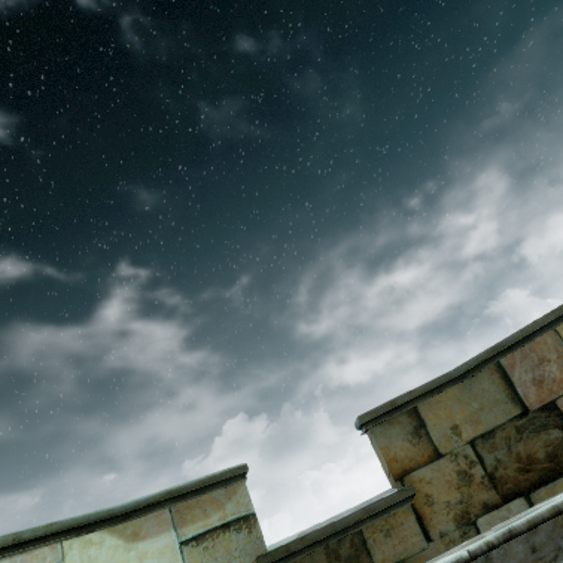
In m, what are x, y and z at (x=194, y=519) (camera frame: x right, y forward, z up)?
(-0.72, 4.13, -2.07)

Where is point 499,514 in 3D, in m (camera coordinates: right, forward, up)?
(1.97, 3.92, -2.11)

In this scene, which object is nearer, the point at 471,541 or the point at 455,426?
the point at 471,541

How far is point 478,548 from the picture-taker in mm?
1612

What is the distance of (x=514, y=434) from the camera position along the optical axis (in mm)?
4144

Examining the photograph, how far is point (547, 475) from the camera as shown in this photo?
3896mm

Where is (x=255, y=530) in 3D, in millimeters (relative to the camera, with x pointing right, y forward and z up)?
(-209, 4144, -2222)

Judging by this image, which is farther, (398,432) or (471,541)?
(398,432)

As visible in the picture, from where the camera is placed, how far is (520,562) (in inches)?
61.2

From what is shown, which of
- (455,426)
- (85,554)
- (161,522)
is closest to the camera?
(85,554)

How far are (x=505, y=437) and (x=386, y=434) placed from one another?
114 centimetres

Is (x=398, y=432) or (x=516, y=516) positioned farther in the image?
(x=398, y=432)

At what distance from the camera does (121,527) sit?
13.1ft

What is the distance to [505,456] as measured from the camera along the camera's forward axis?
4.12m

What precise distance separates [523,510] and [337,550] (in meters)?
1.71

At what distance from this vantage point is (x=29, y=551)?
3673 mm

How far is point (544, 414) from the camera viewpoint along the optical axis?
4.06 meters

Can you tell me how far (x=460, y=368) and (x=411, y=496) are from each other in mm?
1328

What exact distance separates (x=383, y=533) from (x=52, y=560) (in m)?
2.63

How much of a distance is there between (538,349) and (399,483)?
186 centimetres

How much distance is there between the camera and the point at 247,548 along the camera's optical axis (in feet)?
13.3

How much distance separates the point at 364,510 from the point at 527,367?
2067 millimetres

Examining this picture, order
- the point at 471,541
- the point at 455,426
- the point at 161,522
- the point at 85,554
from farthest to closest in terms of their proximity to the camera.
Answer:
the point at 455,426 → the point at 161,522 → the point at 85,554 → the point at 471,541
